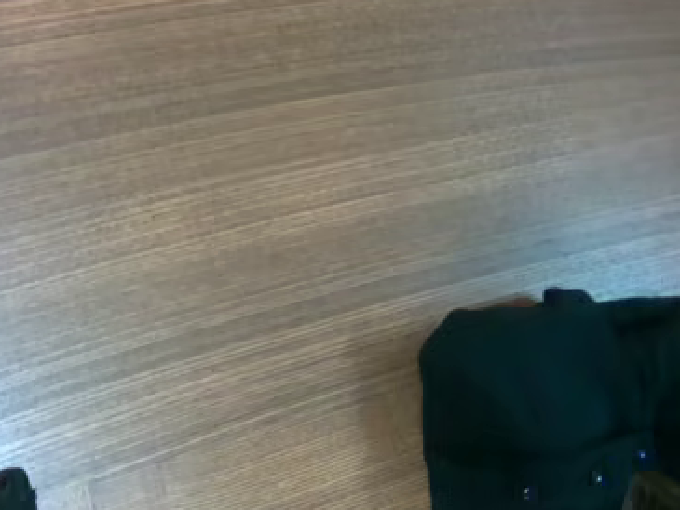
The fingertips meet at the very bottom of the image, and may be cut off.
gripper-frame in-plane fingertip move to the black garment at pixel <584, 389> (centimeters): 13 right / 11 down
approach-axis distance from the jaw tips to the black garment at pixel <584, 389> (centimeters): 18
